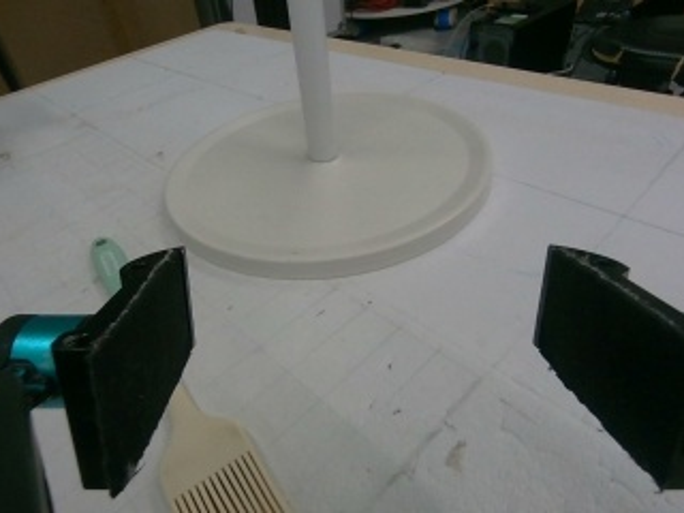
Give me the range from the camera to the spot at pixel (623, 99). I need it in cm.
34.7
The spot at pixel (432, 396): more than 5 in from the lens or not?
Yep.
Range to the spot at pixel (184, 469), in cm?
15.8
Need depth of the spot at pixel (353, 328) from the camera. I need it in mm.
204
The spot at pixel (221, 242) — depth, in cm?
24.0
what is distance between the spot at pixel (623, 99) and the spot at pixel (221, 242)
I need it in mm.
306
